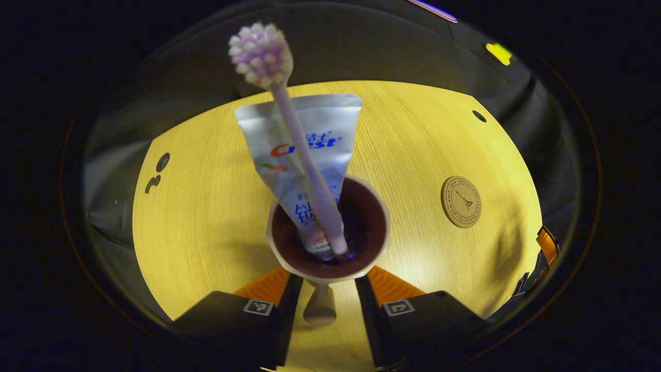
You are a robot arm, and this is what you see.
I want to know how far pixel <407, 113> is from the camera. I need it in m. Maybe 0.264 m.
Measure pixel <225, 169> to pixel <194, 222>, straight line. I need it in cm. I'd say 10.6 cm.
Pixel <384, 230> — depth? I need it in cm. It's 9.8 cm away.
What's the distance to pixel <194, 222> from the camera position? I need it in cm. 18.3 cm from the camera.
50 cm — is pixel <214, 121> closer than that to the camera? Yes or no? yes
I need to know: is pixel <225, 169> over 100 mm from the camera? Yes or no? yes
